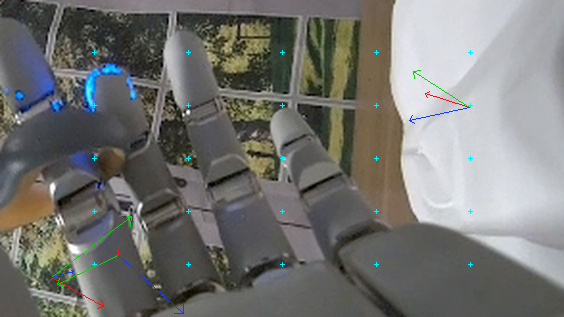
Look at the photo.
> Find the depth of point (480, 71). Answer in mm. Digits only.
272
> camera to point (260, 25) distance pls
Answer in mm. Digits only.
697
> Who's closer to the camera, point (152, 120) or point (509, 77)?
point (509, 77)
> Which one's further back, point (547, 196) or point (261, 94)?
point (261, 94)
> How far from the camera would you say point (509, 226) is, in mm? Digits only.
236
